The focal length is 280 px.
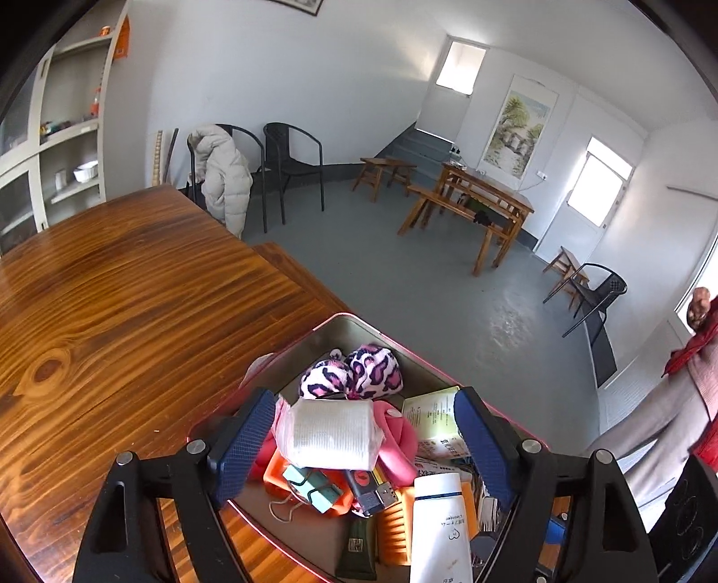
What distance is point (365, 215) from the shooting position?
8.293 feet

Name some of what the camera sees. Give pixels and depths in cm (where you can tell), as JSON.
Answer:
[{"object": "wrapped white roll", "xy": [330, 433], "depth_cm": 13.0}, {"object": "wooden table", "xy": [117, 287]}]

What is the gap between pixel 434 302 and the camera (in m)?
1.799

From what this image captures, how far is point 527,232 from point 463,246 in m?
1.645

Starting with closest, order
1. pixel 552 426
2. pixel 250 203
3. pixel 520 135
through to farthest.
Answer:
pixel 552 426 < pixel 250 203 < pixel 520 135

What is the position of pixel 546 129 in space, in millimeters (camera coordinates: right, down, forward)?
(2552, -2591, 2575)

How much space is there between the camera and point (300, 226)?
6.697 ft

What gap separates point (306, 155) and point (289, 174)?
25.56 inches

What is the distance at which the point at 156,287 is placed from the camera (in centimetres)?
27.3

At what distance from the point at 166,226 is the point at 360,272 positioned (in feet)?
4.842

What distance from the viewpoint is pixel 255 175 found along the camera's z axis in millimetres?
1966

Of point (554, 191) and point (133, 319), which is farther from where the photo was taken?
point (554, 191)

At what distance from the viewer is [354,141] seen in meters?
2.843

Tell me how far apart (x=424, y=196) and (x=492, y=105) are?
2.470 meters

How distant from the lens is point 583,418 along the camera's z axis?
4.618 feet

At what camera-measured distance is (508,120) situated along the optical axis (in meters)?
2.838

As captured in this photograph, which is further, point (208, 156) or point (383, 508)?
point (208, 156)

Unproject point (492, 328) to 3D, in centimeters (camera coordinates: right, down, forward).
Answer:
(90.9, 9.2, 180.2)
